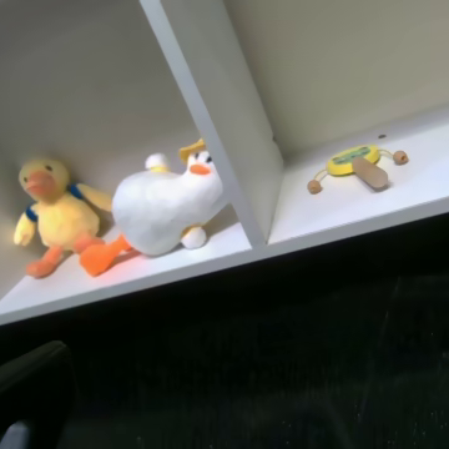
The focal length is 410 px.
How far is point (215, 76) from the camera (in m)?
0.31
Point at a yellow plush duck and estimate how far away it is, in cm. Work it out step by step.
Pixel: (64, 218)
Edge pixels: (59, 263), (67, 170)
Size in pixels = sqrt((67 - 59)^2 + (263 - 170)^2) = 93 px
Real size ≈ 10.7 cm
Depth = focal length * real size / size in pixels = 410 * 10.7 / 93 = 47.2 cm
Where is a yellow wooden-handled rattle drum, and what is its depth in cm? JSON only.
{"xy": [354, 161], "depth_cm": 37.1}
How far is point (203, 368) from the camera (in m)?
0.36
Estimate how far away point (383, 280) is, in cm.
37.2
